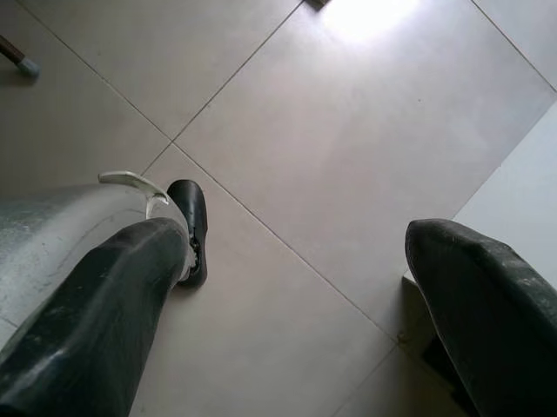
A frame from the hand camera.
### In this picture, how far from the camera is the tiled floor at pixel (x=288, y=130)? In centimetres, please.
63.5

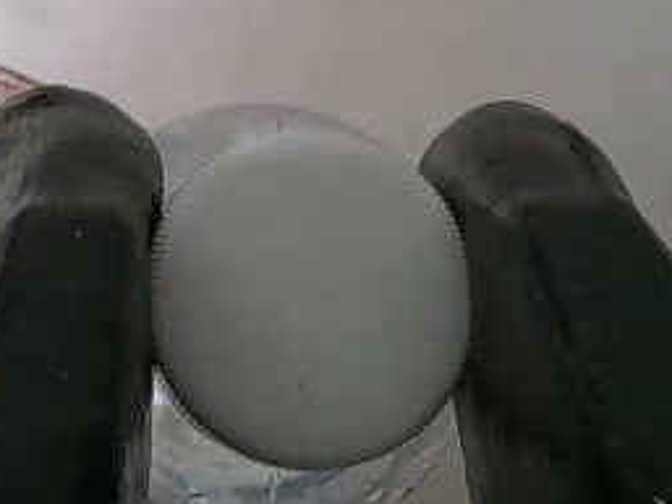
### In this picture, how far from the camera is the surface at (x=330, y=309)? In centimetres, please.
8.3

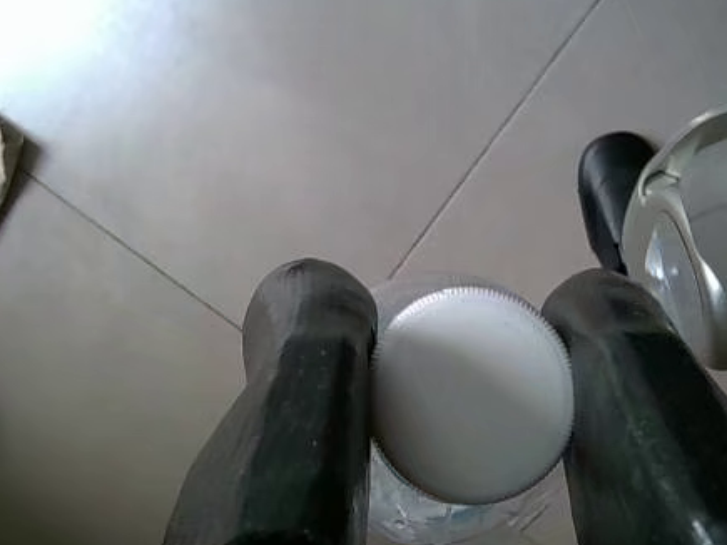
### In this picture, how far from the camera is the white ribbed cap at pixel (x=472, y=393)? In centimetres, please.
8.1

